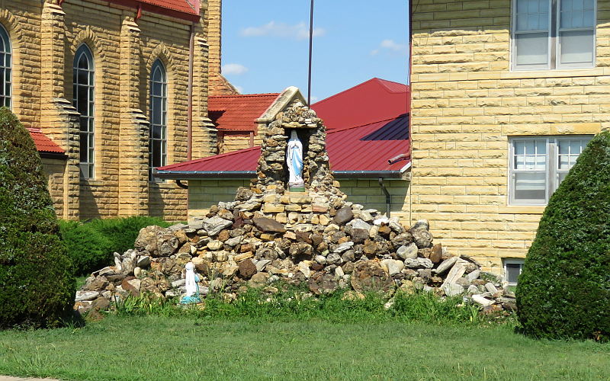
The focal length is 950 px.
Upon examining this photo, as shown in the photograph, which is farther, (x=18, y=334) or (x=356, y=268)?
(x=356, y=268)

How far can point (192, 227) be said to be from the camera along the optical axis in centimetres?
1816

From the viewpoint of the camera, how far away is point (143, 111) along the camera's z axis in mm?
34938

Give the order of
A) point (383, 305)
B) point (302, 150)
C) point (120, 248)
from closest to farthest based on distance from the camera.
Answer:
point (383, 305) → point (302, 150) → point (120, 248)

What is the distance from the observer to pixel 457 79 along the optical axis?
68.3 ft

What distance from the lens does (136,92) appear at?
34.3 metres

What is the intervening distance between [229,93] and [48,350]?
33.4 m

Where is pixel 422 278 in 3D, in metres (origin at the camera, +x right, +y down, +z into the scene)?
(2.11, 1.59, 17.12)

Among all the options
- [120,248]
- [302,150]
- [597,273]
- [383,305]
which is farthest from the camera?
[120,248]

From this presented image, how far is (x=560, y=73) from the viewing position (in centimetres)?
1997

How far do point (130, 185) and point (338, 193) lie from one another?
53.8 feet

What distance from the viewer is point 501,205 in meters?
20.5

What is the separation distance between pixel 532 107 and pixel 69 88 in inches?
675

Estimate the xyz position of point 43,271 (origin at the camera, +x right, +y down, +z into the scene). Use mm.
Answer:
(-3740, 1160, 13555)

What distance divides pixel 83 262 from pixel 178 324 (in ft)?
31.8

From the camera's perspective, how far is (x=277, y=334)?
14070 millimetres

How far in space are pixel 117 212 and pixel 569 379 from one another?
2521 centimetres

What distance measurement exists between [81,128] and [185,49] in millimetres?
6112

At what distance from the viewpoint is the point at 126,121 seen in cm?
3403

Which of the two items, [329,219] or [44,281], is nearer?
[44,281]

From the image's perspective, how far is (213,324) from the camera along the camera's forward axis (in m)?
15.1

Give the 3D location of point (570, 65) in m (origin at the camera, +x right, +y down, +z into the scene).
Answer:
(5.62, -2.63, 20.06)

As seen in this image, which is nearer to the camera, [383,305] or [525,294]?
[525,294]
